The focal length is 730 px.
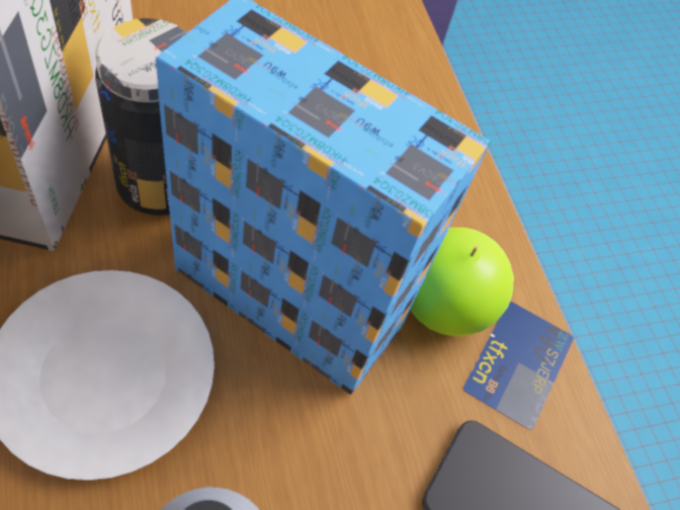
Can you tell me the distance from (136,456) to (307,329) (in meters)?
0.131

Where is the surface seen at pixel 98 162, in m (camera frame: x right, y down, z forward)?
(-0.191, -0.073, 0.569)

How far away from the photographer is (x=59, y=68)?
18.06 inches

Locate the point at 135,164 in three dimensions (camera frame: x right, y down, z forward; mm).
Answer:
(-141, -62, 494)

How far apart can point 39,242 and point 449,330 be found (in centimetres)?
29.6

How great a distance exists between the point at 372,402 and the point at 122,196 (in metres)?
0.239

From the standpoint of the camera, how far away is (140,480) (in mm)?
447

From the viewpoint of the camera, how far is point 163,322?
1.621 ft

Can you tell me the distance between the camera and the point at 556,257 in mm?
1586

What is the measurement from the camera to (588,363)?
1.459 meters

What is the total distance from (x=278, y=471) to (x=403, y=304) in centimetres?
13.4

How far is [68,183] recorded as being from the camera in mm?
519

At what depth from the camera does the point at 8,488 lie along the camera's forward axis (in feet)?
1.421

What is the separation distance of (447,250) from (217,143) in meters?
0.184

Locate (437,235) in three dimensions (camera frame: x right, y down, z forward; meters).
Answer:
(0.052, -0.011, 0.392)

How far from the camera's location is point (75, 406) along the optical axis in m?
0.461

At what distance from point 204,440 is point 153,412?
0.124 ft

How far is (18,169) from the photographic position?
1.451 ft
